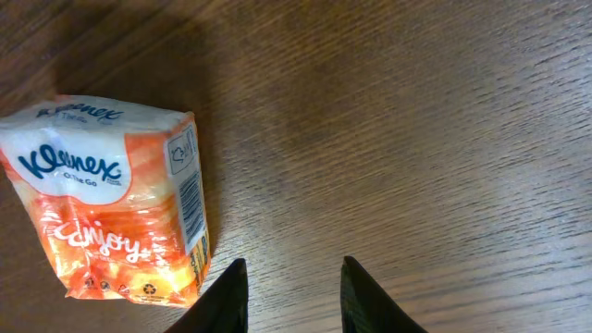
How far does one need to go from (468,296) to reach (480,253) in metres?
0.026

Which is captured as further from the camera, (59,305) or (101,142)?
(59,305)

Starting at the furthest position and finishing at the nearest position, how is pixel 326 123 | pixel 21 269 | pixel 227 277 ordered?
pixel 21 269, pixel 326 123, pixel 227 277

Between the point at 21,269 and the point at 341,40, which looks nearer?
the point at 341,40

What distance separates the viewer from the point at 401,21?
3.40 inches

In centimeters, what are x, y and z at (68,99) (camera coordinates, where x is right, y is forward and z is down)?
(-7.8, 10.2, -2.3)

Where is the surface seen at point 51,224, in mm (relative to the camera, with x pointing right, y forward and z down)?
(-82, 99, 19)

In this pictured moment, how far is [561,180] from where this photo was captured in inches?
4.16

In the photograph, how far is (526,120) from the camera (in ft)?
0.317

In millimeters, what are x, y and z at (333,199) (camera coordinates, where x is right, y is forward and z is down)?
(14, 117, 13)

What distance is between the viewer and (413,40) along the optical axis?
0.088 metres

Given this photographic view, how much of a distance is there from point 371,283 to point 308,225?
0.052m

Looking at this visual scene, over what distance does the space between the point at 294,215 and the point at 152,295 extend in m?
0.060

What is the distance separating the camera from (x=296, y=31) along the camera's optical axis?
0.295 ft

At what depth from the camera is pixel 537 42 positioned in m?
0.086

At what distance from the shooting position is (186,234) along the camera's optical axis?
103 mm

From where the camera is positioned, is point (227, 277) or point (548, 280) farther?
point (548, 280)

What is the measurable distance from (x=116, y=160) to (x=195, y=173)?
2.7 cm

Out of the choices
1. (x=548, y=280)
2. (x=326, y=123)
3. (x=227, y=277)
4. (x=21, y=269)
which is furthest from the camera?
(x=21, y=269)

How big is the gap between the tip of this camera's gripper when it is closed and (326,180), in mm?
36

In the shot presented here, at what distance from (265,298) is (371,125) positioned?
3.93 inches

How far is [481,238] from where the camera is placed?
12.0 centimetres

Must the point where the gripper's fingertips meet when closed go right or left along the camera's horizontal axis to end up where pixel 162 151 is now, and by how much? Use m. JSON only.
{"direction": "left", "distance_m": 0.038}

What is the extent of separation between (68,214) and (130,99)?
0.140 ft

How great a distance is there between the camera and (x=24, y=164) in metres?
0.090

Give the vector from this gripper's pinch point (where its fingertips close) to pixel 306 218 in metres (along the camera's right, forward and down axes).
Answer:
(0.005, 0.027, -0.013)

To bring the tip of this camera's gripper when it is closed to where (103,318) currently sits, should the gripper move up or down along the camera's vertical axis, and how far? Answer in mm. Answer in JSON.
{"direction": "down", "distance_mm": 52}
